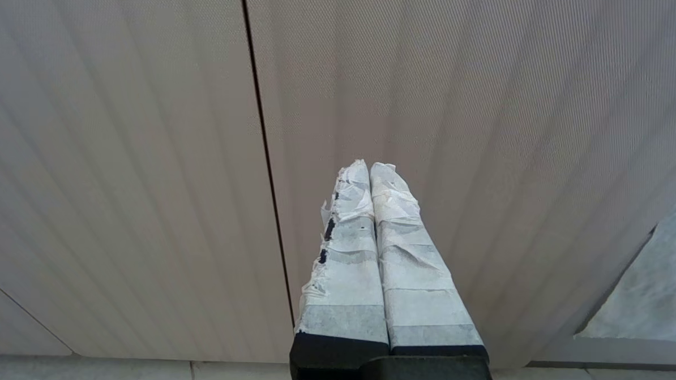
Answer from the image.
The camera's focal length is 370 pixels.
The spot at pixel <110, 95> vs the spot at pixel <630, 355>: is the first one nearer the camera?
yes

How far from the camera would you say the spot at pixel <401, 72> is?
approx. 26.6 centimeters

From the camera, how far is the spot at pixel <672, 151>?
approx. 31.6 centimeters

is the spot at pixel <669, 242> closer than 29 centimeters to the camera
no

